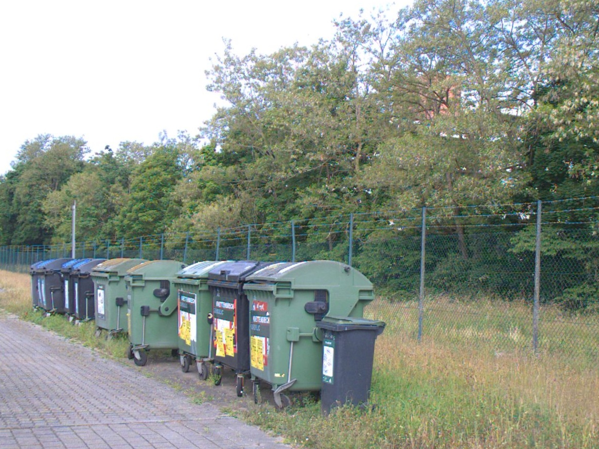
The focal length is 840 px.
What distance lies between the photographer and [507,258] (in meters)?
30.8

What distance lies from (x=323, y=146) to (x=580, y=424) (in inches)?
1710

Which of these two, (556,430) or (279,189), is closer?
(556,430)

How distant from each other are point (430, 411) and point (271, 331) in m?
1.76

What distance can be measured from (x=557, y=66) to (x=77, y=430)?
21.2 metres

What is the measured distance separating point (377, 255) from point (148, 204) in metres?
35.6

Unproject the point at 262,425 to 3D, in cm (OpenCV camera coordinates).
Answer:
(-33, 173, 752)

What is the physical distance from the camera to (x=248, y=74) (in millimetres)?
52729

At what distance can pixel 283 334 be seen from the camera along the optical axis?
7.96 metres

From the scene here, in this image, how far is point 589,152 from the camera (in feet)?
83.4

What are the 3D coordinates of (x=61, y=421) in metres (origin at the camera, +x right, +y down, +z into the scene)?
(-2.06, 1.64, 7.27)

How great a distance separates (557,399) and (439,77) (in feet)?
96.3

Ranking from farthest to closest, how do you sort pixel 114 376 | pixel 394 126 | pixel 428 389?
1. pixel 394 126
2. pixel 114 376
3. pixel 428 389

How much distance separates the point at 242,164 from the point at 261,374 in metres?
50.2

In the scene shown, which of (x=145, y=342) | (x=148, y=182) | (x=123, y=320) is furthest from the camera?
(x=148, y=182)

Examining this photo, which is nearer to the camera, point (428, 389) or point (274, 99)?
point (428, 389)

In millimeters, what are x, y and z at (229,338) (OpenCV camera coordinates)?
(-809, 1254, 9596)

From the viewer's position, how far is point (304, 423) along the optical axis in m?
7.25

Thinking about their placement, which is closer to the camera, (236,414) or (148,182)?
(236,414)

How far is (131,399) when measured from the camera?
338 inches

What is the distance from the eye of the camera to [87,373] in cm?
1056

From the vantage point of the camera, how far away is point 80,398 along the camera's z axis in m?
8.59

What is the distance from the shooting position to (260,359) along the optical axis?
861 cm
